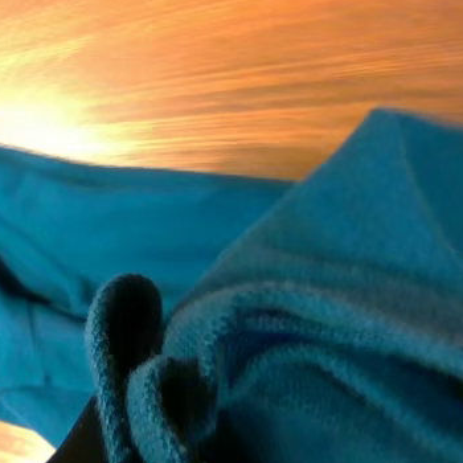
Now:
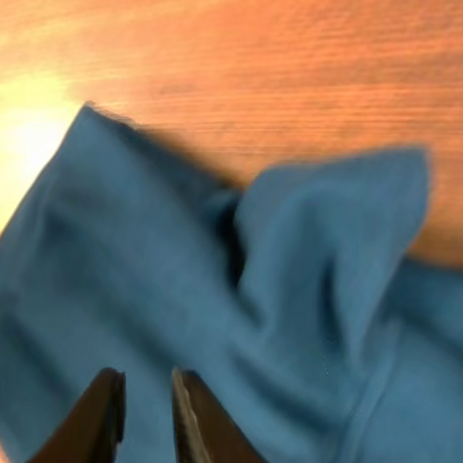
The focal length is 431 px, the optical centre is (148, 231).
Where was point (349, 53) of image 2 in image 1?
[180, 82]
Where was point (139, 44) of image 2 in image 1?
[19, 80]
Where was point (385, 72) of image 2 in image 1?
[206, 97]
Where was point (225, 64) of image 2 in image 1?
[87, 95]
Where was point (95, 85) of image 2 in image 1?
out of view
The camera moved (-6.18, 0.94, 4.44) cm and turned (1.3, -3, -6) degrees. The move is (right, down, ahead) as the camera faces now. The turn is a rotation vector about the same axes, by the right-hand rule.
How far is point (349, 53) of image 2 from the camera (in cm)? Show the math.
In image 1: (180, 82)
Lens distortion: small
With the camera's turn undone = (180, 82) rotated by (-1.3, 3, 6) degrees = (217, 97)
Disparity in x = 217 - 349 = -132 px
Pixels from centre = 217 - 148 = 69 px
Depth = (focal length × move right - pixels from centre × move ahead) / disparity = (431 × (-6.18) - 69 × 4.44) / (-132) = (-2663.58 - 306.36) / (-132) = -2969.94 / (-132) = 22.5 cm
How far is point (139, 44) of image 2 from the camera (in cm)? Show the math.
In image 1: (19, 80)
Lens distortion: small
With the camera's turn undone = (19, 80) rotated by (-1.3, 3, 6) degrees = (60, 82)
Disparity in x = 60 - 139 = -79 px
Pixels from centre = 60 - 148 = -88 px
Depth = (focal length × move right - pixels from centre × move ahead) / disparity = (431 × (-6.18) - (-88) × 4.44) / (-79) = (-2663.58 - (-390.72)) / (-79) = -2272.86 / (-79) = 28.8 cm
